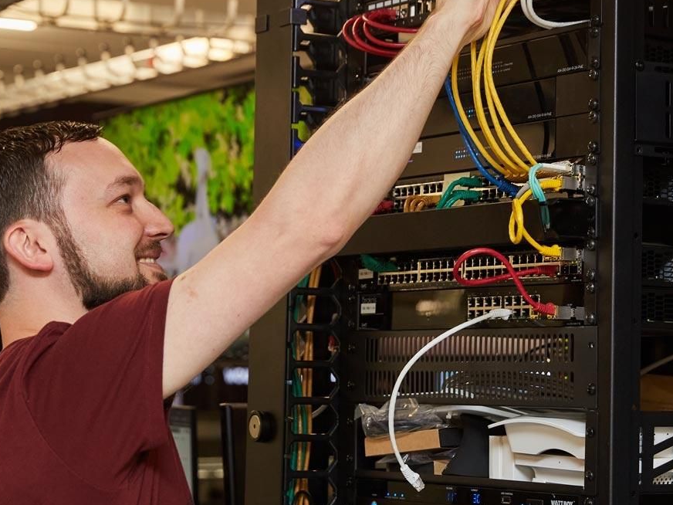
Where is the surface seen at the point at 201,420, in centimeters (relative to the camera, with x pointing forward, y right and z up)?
(601, -58, -72)

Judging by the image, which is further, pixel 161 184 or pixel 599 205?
pixel 161 184

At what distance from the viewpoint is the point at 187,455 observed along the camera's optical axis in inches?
104

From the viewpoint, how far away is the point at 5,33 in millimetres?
6145

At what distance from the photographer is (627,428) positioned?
1.35 meters

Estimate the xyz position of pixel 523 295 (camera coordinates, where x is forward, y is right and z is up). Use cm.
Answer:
(142, 19, -4)

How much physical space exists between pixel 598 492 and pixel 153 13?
4.25m

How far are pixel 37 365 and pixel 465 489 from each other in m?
0.51

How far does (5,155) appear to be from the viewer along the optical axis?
1.49 metres

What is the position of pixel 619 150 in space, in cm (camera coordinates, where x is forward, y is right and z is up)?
(136, 28, 10)

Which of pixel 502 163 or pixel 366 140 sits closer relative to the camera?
pixel 366 140

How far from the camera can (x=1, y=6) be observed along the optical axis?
432 cm

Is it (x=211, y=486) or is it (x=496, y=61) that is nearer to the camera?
(x=496, y=61)

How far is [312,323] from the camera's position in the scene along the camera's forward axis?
168cm

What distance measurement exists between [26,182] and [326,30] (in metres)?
0.46

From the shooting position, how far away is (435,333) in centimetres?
155

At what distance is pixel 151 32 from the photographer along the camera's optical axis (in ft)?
16.9

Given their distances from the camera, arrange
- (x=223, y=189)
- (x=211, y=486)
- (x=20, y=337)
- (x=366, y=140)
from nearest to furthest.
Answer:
1. (x=366, y=140)
2. (x=20, y=337)
3. (x=211, y=486)
4. (x=223, y=189)

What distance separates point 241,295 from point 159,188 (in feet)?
19.8

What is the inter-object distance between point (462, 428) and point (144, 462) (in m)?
0.38

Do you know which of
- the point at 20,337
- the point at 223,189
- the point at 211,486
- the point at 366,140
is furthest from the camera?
the point at 223,189

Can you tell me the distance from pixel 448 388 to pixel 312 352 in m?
0.23

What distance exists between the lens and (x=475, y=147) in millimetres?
1477
